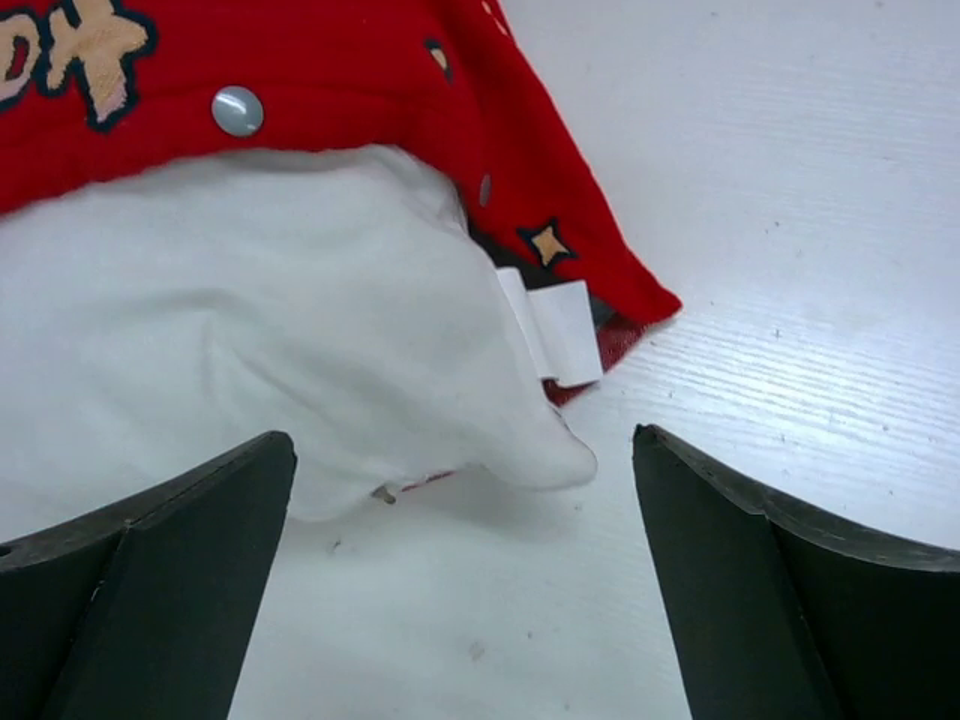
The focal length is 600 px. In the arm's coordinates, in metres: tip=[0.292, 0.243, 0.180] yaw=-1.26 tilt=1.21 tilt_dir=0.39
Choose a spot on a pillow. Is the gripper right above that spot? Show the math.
Pillow: pixel (195, 306)
Where the gripper would land: (511, 478)
Offset right in the picture ≈ -0.087 m
Offset up in the picture ≈ 0.048 m
Picture right, in the arm's axes = (cos(yaw), sin(yaw)) = (cos(-1.26), sin(-1.26)) = (0.306, -0.952)
Picture up, in the arm's axes = (-sin(yaw), cos(yaw)) = (0.952, 0.306)
Move = offset right * picture right + offset up * picture up = -0.087 * (0.306, -0.952) + 0.048 * (0.952, 0.306) = (0.019, 0.098) m
New position = tip + move = (0.292, 0.243) + (0.019, 0.098) = (0.311, 0.341) m
Distance to move = sqrt(0.019^2 + 0.098^2) = 0.100 m
Lined up (within 0.02 m)? 0.100 >= 0.02, so no
